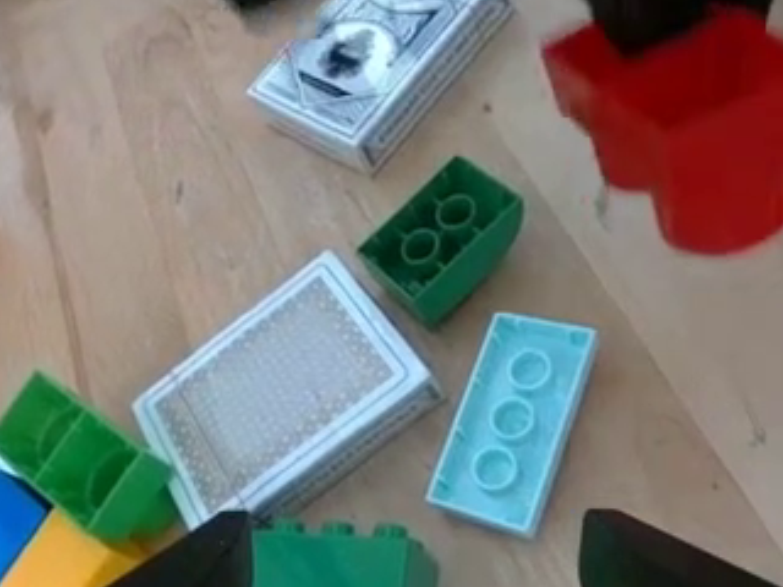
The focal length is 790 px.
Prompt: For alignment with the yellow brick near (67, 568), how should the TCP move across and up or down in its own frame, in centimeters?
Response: left by 9.7cm; down by 8.0cm

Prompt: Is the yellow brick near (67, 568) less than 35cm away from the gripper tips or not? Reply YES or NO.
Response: YES

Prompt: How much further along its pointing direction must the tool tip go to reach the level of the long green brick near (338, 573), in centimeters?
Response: 8.7cm

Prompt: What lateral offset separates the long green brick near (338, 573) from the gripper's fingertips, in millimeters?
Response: left by 11mm

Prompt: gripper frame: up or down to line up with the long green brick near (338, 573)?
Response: down

